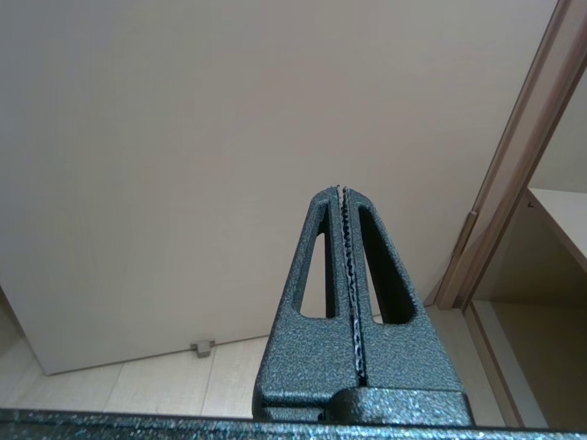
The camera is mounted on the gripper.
Operator: Can you measure the surface at [205, 196] to the surface at [172, 135]? A rough figure will do.
Robot: 12 cm
Operator: What's the distance from my viewpoint to the surface at [584, 105]? A rough figure will do.
Robot: 66 cm
Operator: At what distance from the camera does the surface at [186, 210] appear? A rough figure will do.
Robot: 67 cm
Operator: Guess how far the surface at [205, 196] is from the lens. A rough figure will do.
Robot: 67 cm
Operator: I want to know how far the surface at [491, 57] is from the camera. A rough figure will do.
Robot: 62 cm
Operator: Please tell me the depth of the surface at [150, 211] as seen from the camera. A rough figure will do.
Robot: 66 cm
Operator: quick q: the surface at [67, 167] under 30 cm from the cam?
Robot: no
